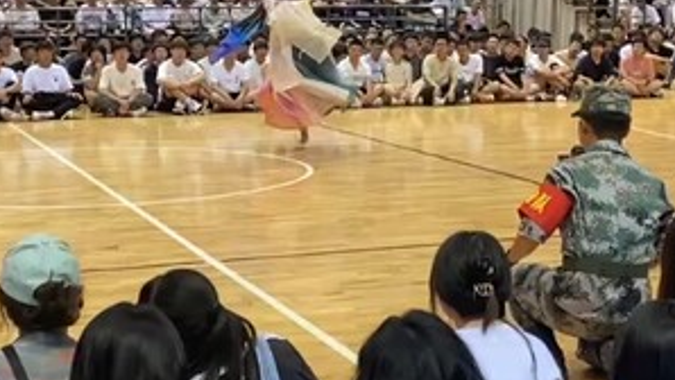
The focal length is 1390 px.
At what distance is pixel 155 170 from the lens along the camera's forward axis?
11133mm

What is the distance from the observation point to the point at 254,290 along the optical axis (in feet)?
21.7

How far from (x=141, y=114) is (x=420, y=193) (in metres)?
7.30

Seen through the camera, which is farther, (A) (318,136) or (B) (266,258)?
(A) (318,136)

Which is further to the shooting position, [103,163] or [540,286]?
[103,163]

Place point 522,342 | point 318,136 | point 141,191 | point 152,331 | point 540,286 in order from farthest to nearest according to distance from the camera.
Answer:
point 318,136
point 141,191
point 540,286
point 522,342
point 152,331

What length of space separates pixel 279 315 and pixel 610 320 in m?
1.70

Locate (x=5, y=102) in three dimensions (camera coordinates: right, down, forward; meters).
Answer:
(-3.76, -0.99, 15.76)

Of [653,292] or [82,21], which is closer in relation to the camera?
[653,292]

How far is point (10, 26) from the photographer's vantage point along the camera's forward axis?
18.3 m

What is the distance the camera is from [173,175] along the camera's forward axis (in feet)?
35.5

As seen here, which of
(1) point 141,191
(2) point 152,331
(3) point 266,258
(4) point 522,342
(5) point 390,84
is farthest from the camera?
(5) point 390,84

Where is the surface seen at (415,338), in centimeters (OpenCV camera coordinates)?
(14, 27, 257)

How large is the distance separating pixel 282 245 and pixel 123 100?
8.94 m

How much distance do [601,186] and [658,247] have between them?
1.05ft

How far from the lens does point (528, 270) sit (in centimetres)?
537

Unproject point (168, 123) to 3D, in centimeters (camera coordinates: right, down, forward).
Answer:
(-187, -74, 1540)

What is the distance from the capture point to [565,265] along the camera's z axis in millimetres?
5070

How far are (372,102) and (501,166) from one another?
650cm

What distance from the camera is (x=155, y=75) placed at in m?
16.7

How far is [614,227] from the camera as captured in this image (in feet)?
16.0

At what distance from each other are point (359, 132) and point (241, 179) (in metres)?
3.99

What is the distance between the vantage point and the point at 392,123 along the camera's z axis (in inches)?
604
